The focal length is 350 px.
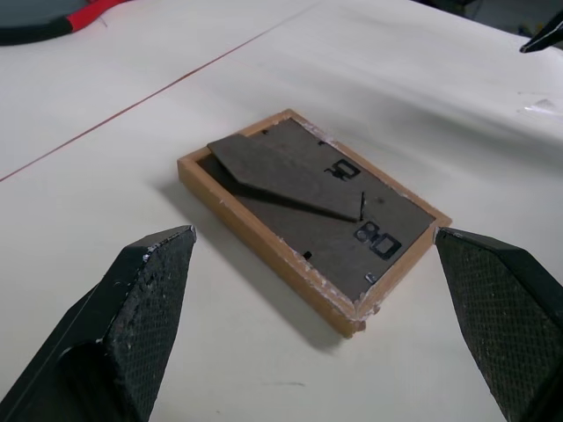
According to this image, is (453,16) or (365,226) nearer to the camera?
(365,226)

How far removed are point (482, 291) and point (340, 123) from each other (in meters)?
0.281

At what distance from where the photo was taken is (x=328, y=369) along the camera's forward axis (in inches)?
7.26

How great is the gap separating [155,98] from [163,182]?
0.364 ft

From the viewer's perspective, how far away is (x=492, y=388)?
0.073m

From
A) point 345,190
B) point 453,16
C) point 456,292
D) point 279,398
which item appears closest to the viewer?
point 456,292

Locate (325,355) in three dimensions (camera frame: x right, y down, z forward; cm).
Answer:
(2.4, 7.9, 18.9)

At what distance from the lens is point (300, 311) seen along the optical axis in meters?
0.204

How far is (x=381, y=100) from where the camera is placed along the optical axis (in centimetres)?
37.6

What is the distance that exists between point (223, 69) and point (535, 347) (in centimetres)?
37.5

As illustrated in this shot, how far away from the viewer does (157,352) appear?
0.073 meters

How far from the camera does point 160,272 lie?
0.076 metres

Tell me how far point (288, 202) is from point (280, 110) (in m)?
0.144

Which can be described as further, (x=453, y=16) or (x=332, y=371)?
(x=453, y=16)

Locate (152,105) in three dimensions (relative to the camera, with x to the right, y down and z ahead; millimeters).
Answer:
(-118, -98, 317)

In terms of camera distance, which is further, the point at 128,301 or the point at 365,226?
the point at 365,226

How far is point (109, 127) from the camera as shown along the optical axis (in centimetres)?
29.2

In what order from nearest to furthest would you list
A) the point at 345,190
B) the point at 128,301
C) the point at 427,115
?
the point at 128,301 → the point at 345,190 → the point at 427,115

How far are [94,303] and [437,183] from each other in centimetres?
29.5

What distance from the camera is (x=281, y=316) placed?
7.90 inches

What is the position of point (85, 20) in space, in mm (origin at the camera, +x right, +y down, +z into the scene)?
(-221, -217, 387)

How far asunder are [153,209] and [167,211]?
10 mm

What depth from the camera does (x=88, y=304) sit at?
0.202 feet
